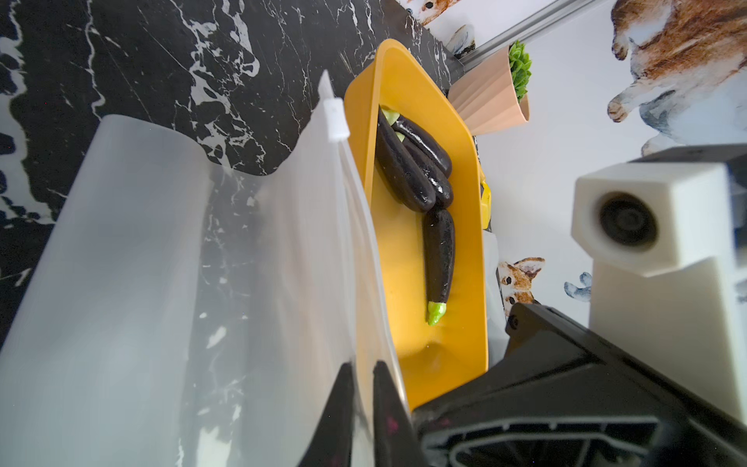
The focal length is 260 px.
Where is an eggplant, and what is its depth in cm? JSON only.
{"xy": [439, 242], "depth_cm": 36.7}
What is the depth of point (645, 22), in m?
0.472
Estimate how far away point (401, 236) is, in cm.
35.0
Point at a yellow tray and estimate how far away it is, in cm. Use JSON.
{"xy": [442, 352], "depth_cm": 35.7}
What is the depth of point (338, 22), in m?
0.320
